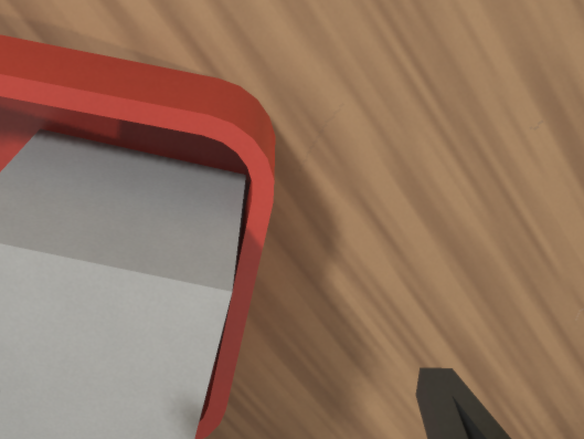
please estimate depth for the cube near (94, 300)
Options: 11.1 inches | 5.3 inches | 23.2 inches
5.3 inches
In three-dimensional space, how far apart are the point at (31, 1) and the cube near (94, 300)?
Options: 3.2 inches | 2.1 inches
3.2 inches
Does the point at (97, 0) fall at a range of less than 3 inches from the camera?
Options: No | Yes
No
If I drew a straight line from the point at (551, 86) to the point at (136, 129), how long would it be?
Options: 4.3 inches | 2.7 inches
4.3 inches
